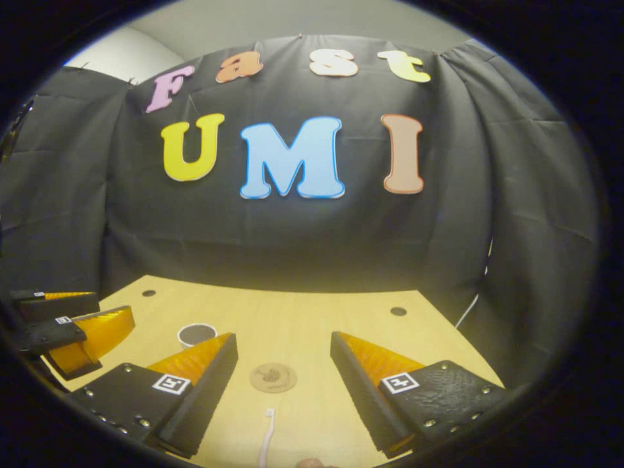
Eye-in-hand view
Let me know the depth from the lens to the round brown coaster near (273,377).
Along the camera's viewing axis, the round brown coaster near (273,377) is 11.8in out.
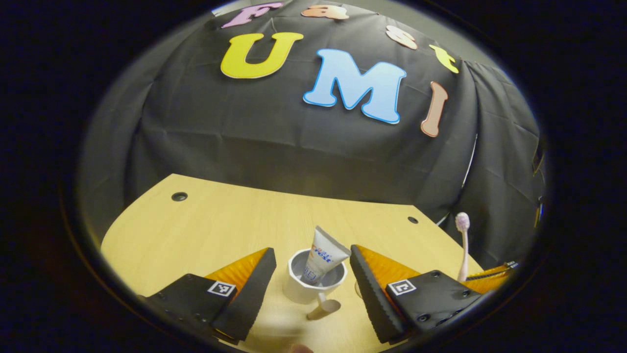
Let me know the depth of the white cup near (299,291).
Along the camera's viewing axis, the white cup near (299,291) is 8.3in out.
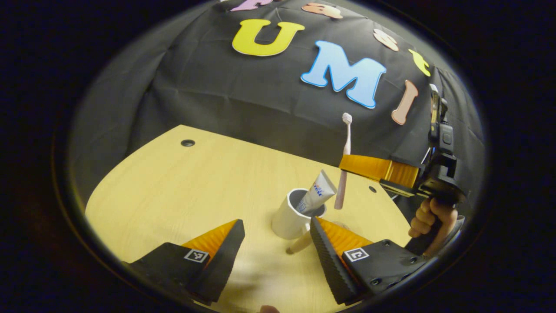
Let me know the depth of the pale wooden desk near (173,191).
Along the camera's viewing axis, the pale wooden desk near (173,191) is 13.1in out.
